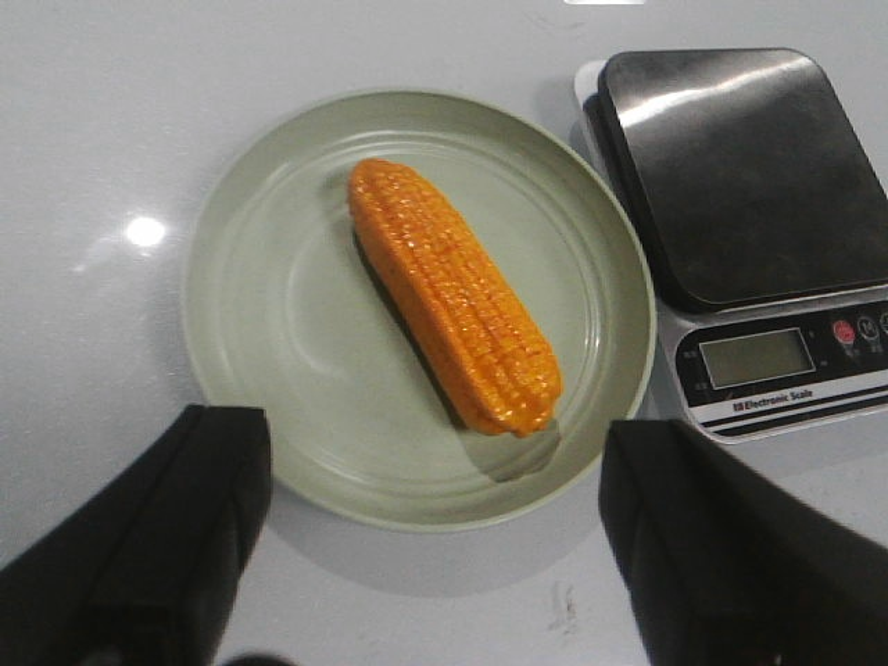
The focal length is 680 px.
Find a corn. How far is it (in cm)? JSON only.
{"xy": [491, 360], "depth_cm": 25.3}
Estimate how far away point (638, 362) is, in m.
0.29
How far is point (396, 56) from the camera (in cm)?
36.1
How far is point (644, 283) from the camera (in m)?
0.30
